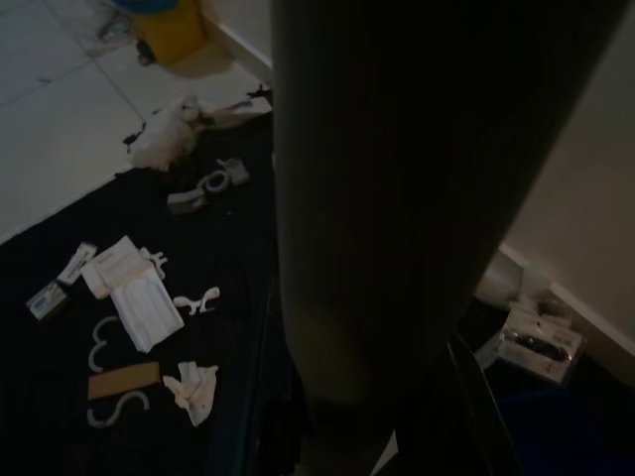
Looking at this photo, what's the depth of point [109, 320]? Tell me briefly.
About 45.4 cm from the camera.
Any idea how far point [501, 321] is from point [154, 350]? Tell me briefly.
38.1 cm
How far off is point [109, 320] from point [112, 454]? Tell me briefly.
Around 14.1 cm.
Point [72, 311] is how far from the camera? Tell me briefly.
Maybe 46.6 cm.
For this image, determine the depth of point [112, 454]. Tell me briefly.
Depth: 39.0 cm.
